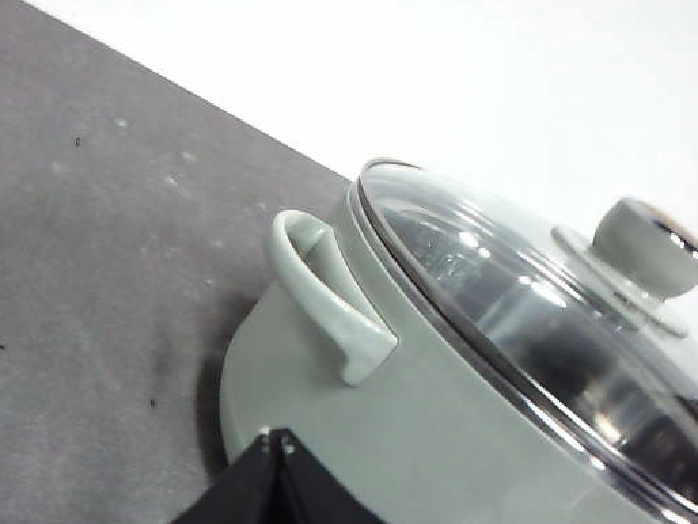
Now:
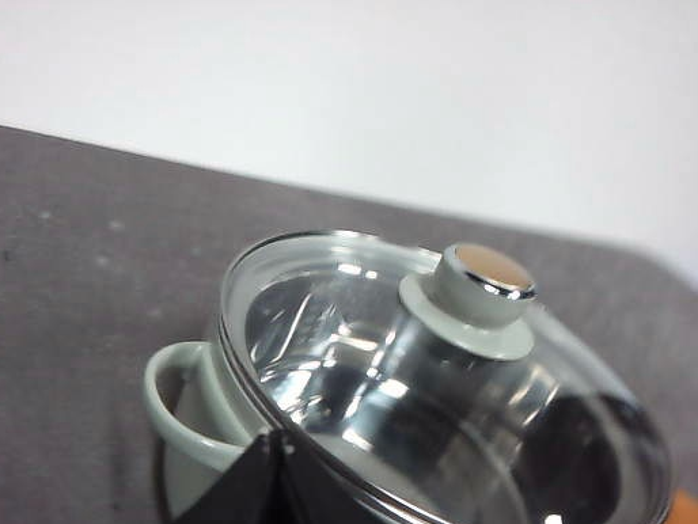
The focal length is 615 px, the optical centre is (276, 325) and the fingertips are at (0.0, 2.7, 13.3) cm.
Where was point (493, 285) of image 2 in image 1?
[679, 236]
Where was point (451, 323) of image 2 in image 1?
[614, 275]
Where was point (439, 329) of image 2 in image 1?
[605, 275]
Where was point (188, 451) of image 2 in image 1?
[309, 305]
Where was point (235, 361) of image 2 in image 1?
[375, 236]
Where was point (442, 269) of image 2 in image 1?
[617, 213]
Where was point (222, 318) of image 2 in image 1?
[359, 193]
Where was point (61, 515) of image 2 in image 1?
[95, 391]
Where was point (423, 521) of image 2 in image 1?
[573, 436]
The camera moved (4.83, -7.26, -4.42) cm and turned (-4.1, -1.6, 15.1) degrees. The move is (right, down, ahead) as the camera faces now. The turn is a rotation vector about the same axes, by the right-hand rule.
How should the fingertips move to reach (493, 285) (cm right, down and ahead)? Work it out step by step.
Match in image 1: (679, 236)
Lens distortion: small
Without the rotation = (679, 236) rotated by (4.1, 1.6, -15.1) degrees = (667, 80)
Shift in y = 80 - 285 = -205 px
Pixels from centre = 80 - 325 = -245 px
Depth = (focal length * move down - pixels from centre * move ahead) / shift = (615 * (-7.26) - (-245) * (-4.42)) / (-205) = (-4464.9 - 1082.9) / (-205) = -5547.8 / (-205) = 27.1 cm
Right of the camera = (x - centre x) * depth / focal length = (493 - 276) * 27.1 / 615 = 9.6 cm
Down from the camera = (y - centre y) * depth / focal length = (285 - 325) * 27.1 / 615 = -1.8 cm
Offset = (right, down, depth) - fingertips = (9.6, -1.8, 27.1) - (0.0, 2.7, 13.3) = (9.6, -4.5, 13.8) cm
Between the fingers? no
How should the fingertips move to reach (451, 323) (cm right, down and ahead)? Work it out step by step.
Match in image 1: (614, 275)
Lens distortion: small
Without the rotation = (614, 275) rotated by (4.1, 1.6, -15.1) degrees = (610, 138)
Shift in y = 138 - 323 = -185 px
Pixels from centre = 138 - 325 = -187 px
Depth = (focal length * move down - pixels from centre * move ahead) / shift = (615 * (-7.26) - (-187) * (-4.42)) / (-185) = (-4464.9 - 826.54) / (-185) = -5291.44 / (-185) = 28.6 cm
Right of the camera = (x - centre x) * depth / focal length = (451 - 276) * 28.6 / 615 = 8.1 cm
Down from the camera = (y - centre y) * depth / focal length = (323 - 325) * 28.6 / 615 = -0.1 cm
Offset = (right, down, depth) - fingertips = (8.1, -0.1, 28.6) - (0.0, 2.7, 13.3) = (8.1, -2.8, 15.3) cm
Between the fingers? no
